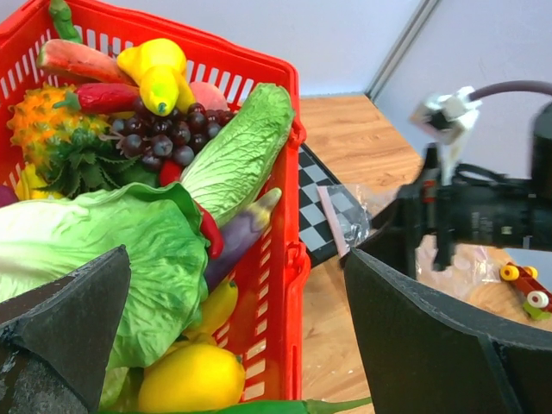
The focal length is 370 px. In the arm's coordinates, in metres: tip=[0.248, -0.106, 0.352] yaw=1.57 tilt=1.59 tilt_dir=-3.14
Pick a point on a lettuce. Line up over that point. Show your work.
Lettuce: at (92, 246)
Where the gripper would land: (183, 370)
Gap right in the picture: about -0.072 m
Gap up in the picture: about 0.053 m
Picture right, in the arm's axes = (cos(yaw), sin(yaw)) = (cos(1.57), sin(1.57)) = (0.001, 1.000)
Picture up, in the arm's axes = (-sin(yaw), cos(yaw)) = (-1.000, 0.001)
Move = gap right * picture right + gap up * picture up = -0.072 * (0.001, 1.000) + 0.053 * (-1.000, 0.001) = (-0.053, -0.072) m
Target = tip + move = (0.248, -0.106) + (-0.053, -0.072) = (0.195, -0.178) m
Distance to move = sqrt((-0.053)^2 + (-0.072)^2) = 0.089 m
Lined up to begin with (within 0.02 m)? 0.089 >= 0.02, so no
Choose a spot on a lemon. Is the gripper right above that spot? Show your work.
Lemon: at (191, 379)
Where the gripper would land: (183, 370)
Gap right in the picture: about 0.007 m
Gap up in the picture: about -0.007 m
Picture right, in the arm's axes = (cos(yaw), sin(yaw)) = (cos(1.57), sin(1.57)) = (0.001, 1.000)
Picture up, in the arm's axes = (-sin(yaw), cos(yaw)) = (-1.000, 0.001)
Move = gap right * picture right + gap up * picture up = 0.007 * (0.001, 1.000) + (-0.007) * (-1.000, 0.001) = (0.007, 0.007) m
Target = tip + move = (0.248, -0.106) + (0.007, 0.007) = (0.255, -0.099) m
Distance to move = sqrt(0.007^2 + 0.007^2) = 0.010 m
Lined up (within 0.02 m)? 0.010 < 0.02, so yes
